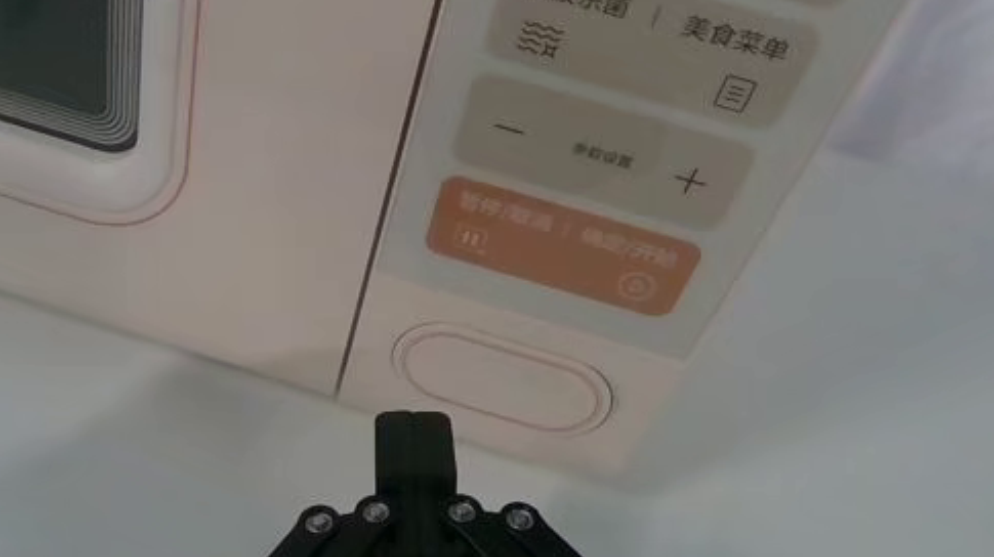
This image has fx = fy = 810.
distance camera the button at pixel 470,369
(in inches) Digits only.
8.3
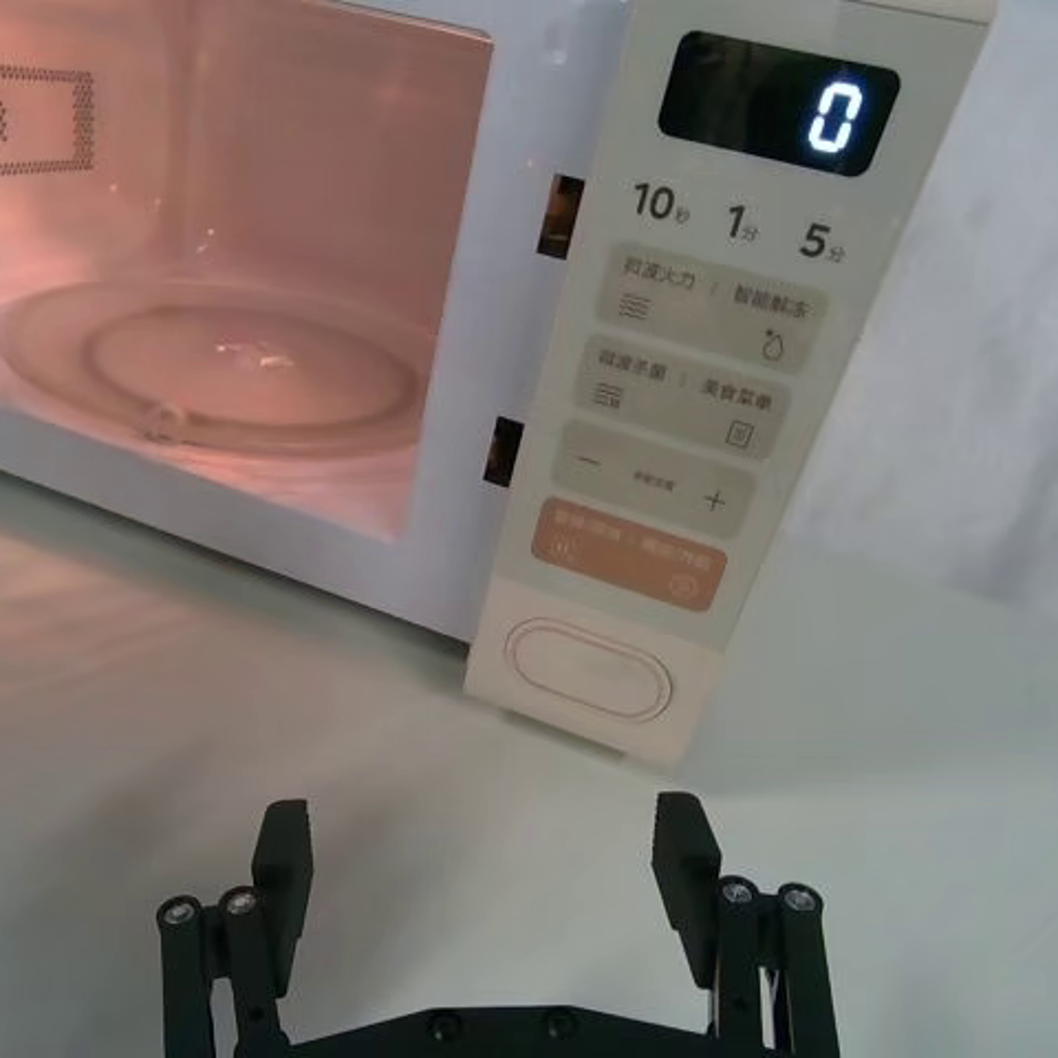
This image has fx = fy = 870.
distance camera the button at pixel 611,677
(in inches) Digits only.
11.6
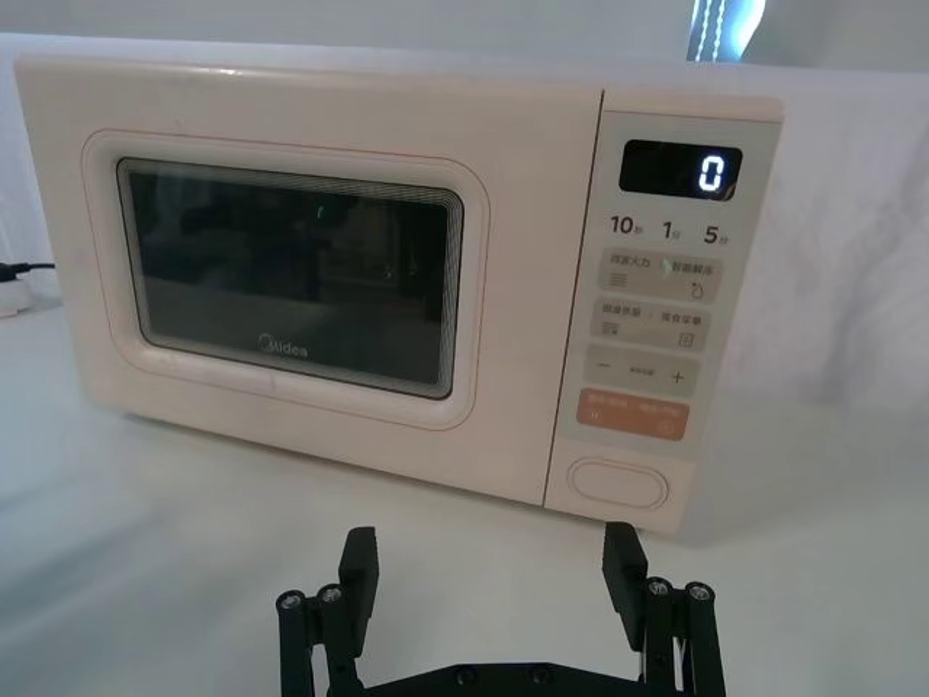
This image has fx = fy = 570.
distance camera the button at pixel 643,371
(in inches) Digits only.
12.2
